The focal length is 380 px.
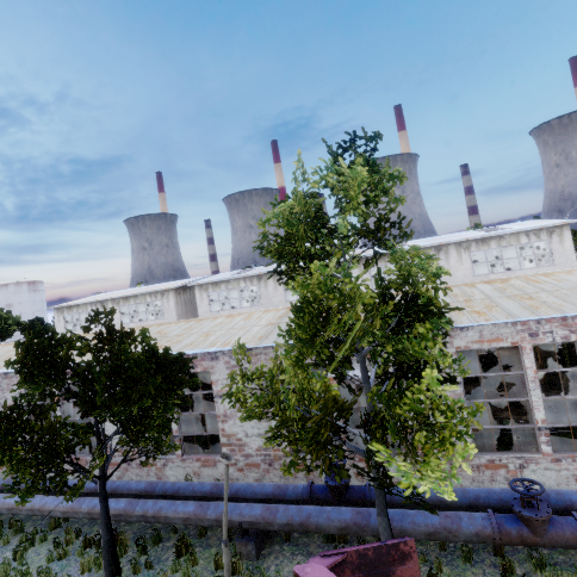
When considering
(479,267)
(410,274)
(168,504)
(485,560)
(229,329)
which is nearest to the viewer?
(410,274)

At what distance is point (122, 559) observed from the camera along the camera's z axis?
444 inches

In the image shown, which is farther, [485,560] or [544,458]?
[544,458]

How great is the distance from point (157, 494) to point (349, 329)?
8959mm

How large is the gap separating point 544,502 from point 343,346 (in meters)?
6.05

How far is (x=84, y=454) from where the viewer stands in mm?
16171

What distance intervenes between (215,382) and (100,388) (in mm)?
5395

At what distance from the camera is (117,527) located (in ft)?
42.1

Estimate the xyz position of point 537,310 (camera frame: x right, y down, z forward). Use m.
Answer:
(7.34, 0.60, 12.17)

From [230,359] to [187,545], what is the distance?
5.52m

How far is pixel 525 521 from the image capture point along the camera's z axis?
9082 millimetres

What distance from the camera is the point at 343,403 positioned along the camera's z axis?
310 inches

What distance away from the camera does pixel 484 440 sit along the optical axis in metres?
15.5

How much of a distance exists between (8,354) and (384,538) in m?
21.5

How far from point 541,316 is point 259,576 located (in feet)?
33.2

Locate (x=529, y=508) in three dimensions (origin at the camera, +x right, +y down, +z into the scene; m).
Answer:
(5.15, 4.70, 9.16)

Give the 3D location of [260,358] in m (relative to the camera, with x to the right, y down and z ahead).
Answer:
(-1.06, 2.44, 13.78)

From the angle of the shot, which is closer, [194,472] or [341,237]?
[341,237]

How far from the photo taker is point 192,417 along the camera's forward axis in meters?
21.0

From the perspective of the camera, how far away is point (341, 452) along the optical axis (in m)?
8.22

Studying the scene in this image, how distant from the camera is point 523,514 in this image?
9.00 m

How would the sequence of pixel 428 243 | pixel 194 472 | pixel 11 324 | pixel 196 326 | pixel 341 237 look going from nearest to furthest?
1. pixel 341 237
2. pixel 194 472
3. pixel 196 326
4. pixel 428 243
5. pixel 11 324

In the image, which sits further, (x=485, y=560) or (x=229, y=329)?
(x=229, y=329)
